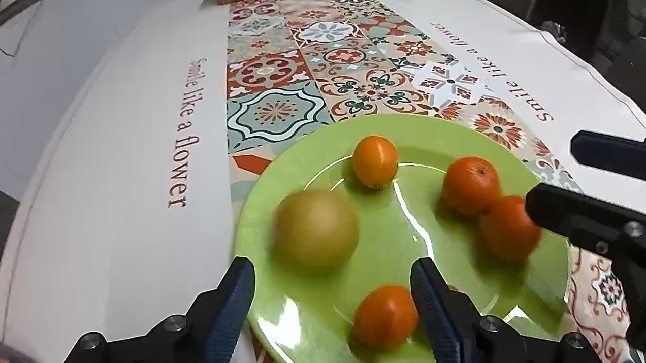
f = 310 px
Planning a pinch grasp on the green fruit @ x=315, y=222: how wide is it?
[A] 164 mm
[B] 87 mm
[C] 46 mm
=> [C]
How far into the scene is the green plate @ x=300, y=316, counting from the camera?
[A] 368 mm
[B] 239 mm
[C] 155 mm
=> [C]
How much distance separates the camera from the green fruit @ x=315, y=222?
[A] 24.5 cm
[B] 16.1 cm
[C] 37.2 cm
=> [B]
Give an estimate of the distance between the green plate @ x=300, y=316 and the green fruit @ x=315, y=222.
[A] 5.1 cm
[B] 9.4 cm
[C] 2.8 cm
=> [A]
